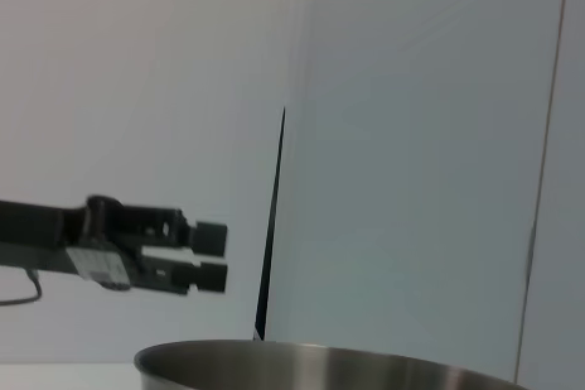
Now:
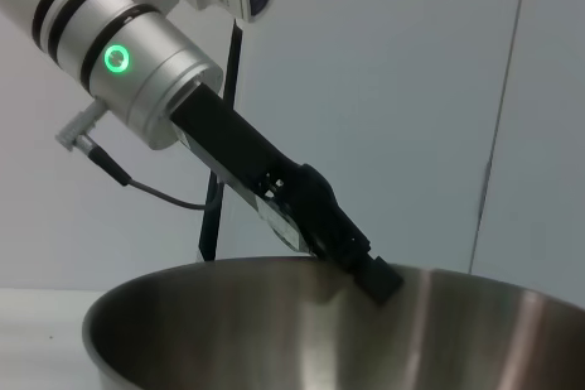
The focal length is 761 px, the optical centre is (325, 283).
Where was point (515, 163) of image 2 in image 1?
[558, 227]
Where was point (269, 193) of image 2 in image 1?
moved
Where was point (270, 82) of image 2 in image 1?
[318, 160]
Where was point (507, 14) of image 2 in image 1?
[542, 91]
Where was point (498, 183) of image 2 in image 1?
[544, 246]
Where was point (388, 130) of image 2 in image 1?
[434, 200]
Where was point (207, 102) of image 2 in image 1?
moved
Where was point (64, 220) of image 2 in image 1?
[134, 297]
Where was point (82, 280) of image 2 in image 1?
hidden
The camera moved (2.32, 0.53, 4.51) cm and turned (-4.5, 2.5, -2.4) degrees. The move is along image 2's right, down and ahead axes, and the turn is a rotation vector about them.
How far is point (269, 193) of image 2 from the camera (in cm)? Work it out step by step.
In image 1: it moved, so can't triangulate
Estimated depth ~ 39.4 cm
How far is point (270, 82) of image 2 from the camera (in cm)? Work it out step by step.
In image 1: (318, 160)
Lens distortion: small
Corrected for the turn = (318, 160) rotated by (4.5, -2.5, 2.4) degrees = (291, 97)
Parallax in x = 291 - 270 = 21 px
Pixels from centre = 291 - 325 = -34 px
Depth = (focal length * move right - pixels from centre * move ahead) / parallax = (761 * 2.32 - (-34) * 4.51) / 21 = (1765.52 - (-153.34)) / 21 = 1918.86 / 21 = 91.4 cm
